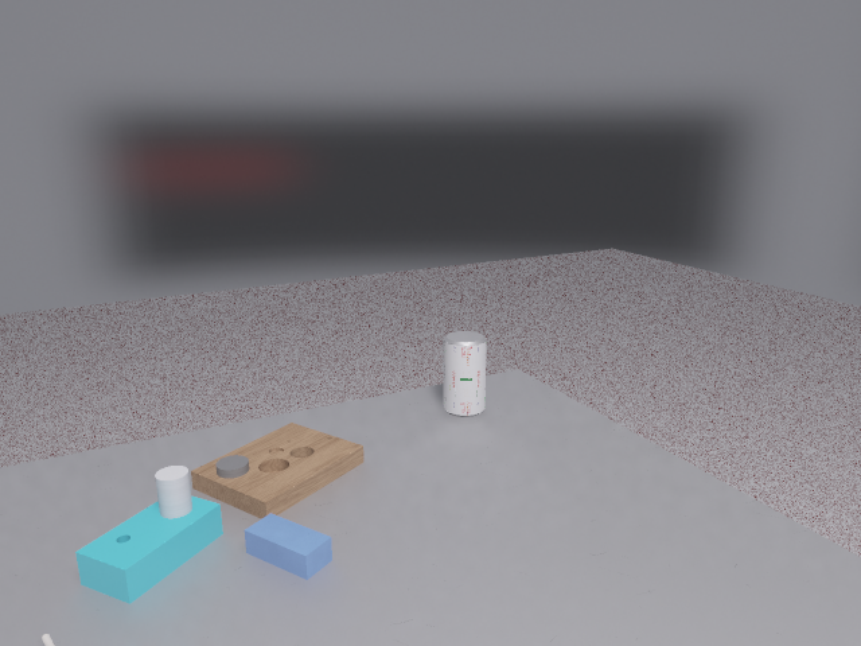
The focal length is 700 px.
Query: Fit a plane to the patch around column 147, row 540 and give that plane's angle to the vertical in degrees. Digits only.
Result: 90
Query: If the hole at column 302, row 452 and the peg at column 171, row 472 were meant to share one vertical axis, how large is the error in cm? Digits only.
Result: 19.4
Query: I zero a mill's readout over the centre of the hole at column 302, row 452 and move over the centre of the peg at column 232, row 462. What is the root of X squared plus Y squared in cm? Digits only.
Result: 9.2
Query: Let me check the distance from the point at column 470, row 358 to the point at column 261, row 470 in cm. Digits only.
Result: 34.6
